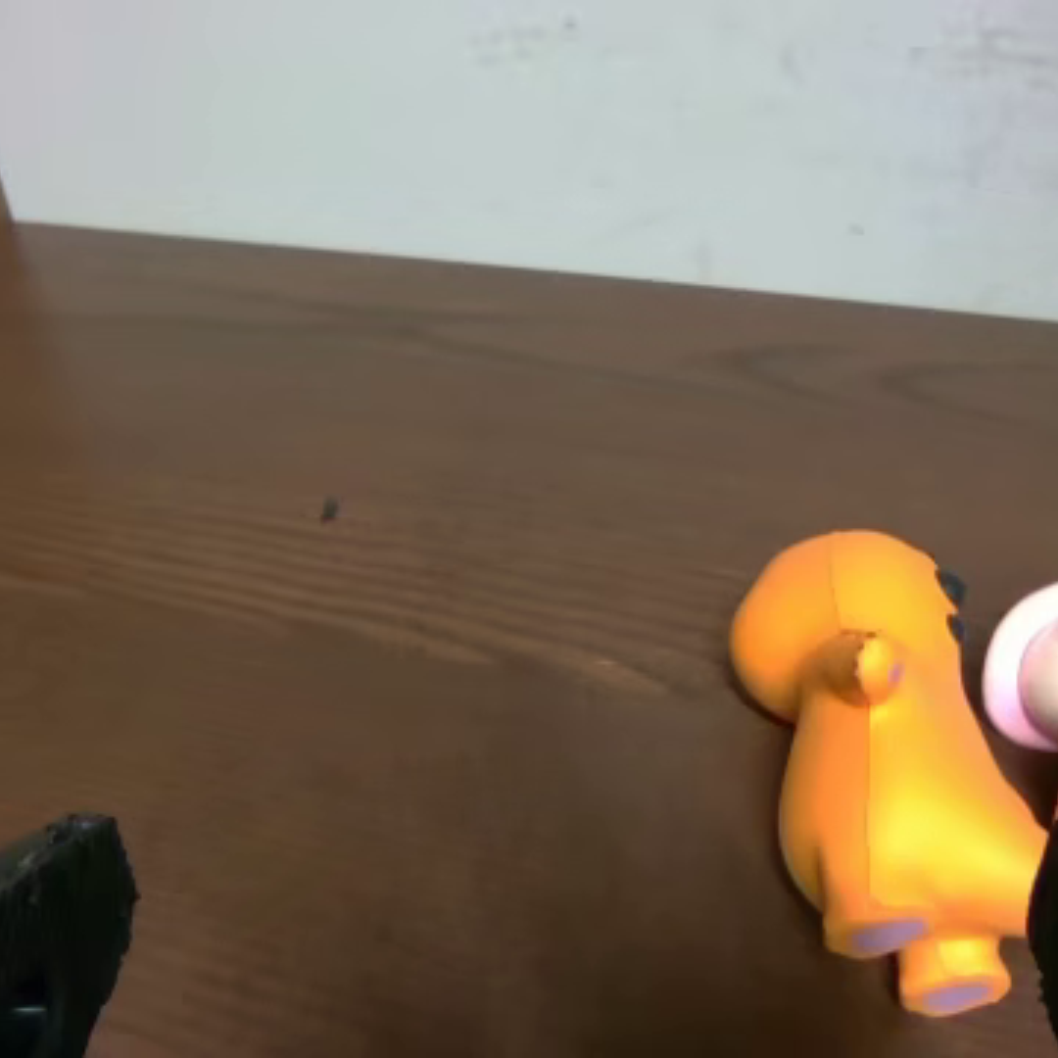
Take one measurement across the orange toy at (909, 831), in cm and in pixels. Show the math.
True size ≈ 13.1 cm
Endpoints: (810, 543), (970, 1007)
Size in the image = sqrt((970 - 810)^2 + (1007 - 543)^2) = 491 px
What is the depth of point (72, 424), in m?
0.46
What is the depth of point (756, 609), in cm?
30.0
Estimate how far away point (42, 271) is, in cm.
60.9
